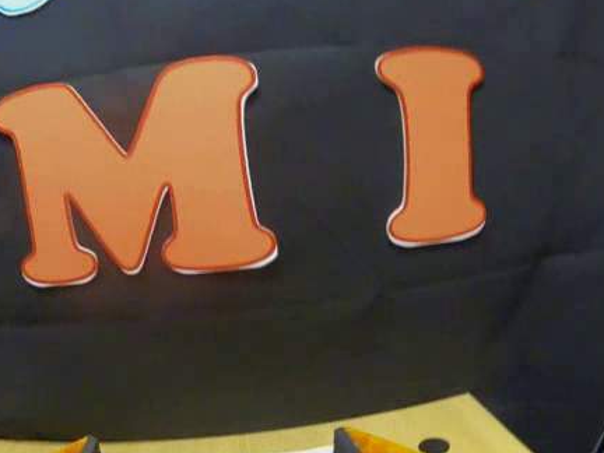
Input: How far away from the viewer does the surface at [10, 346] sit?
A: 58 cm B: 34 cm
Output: A
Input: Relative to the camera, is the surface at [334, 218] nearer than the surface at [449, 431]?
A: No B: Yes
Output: B
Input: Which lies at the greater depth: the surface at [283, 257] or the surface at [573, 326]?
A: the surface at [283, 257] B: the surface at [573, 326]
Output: B
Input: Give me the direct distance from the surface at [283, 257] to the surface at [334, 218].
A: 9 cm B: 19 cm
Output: A
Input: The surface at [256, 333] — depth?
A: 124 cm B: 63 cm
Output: B
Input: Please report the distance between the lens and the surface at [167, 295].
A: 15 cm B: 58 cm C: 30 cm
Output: B
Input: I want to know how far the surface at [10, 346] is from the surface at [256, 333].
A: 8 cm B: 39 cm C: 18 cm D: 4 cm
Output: B
